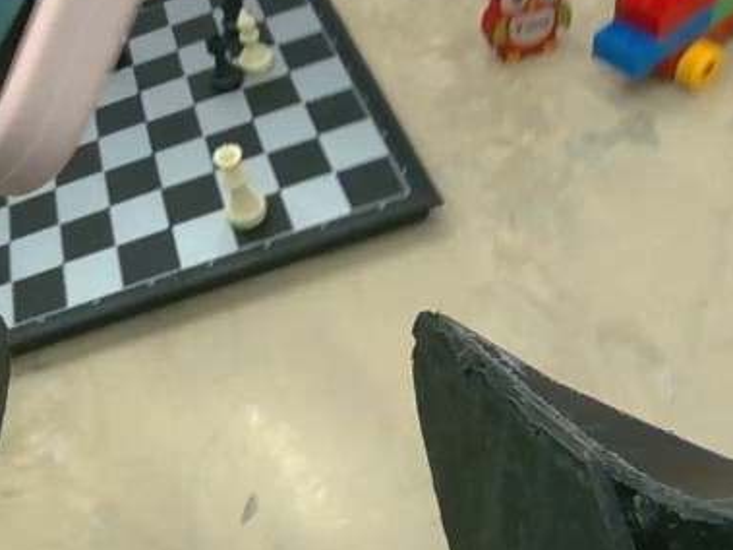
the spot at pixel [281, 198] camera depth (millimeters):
514
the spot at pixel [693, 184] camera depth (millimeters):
509
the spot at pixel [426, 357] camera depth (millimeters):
145
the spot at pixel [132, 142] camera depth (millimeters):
565
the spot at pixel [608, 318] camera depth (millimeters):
462
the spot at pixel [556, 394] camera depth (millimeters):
110
